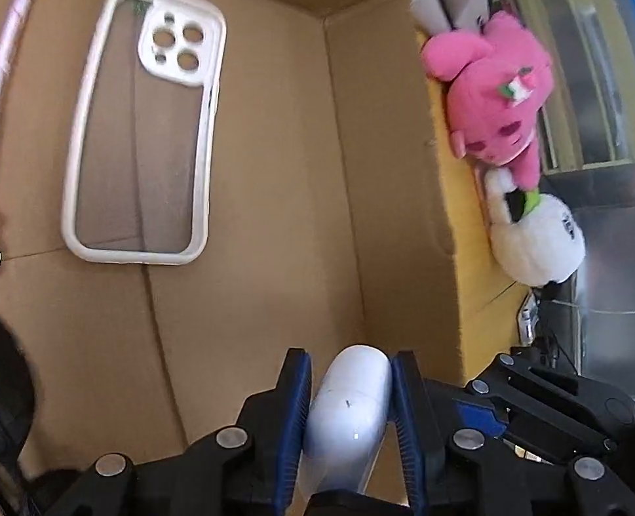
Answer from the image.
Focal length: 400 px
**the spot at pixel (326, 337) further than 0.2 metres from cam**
Yes.

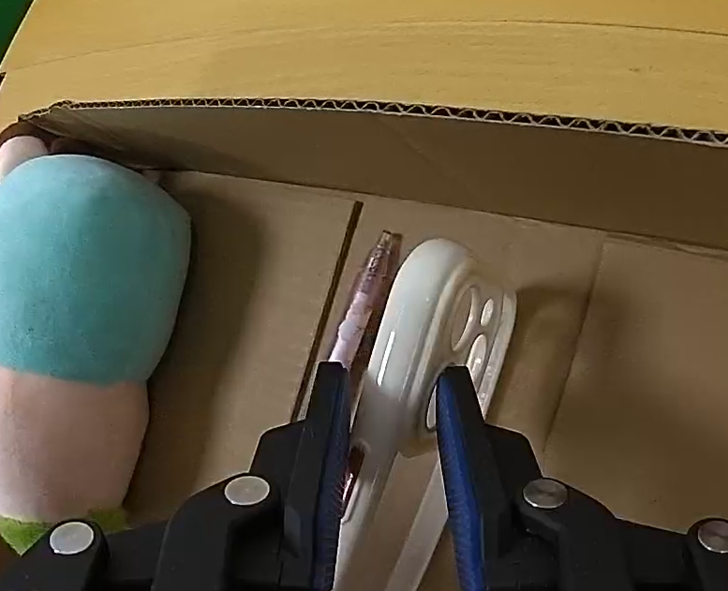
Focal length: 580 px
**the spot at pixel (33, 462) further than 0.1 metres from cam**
Yes.

